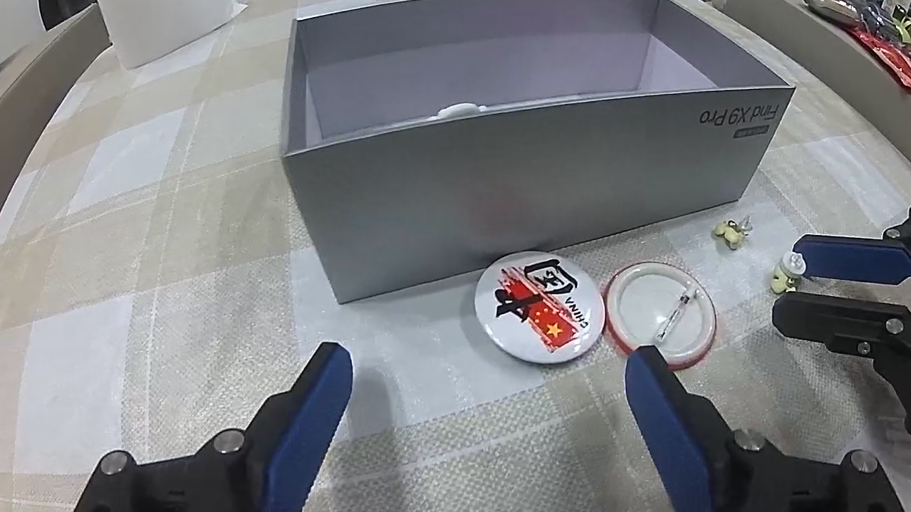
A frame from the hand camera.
Prompt: Determine the bigger item in real life: the grey box at (x=626, y=114) or the round badge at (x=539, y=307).
Response: grey box

Prompt: Could you work out how the round badge at (x=539, y=307) must move to reach the grey box at (x=626, y=114), in terms of the camera's left/right, up/down and forward/back? [cm] Use signs: + is right and down and forward.
Response: (2.4, -5.7, -1.7)

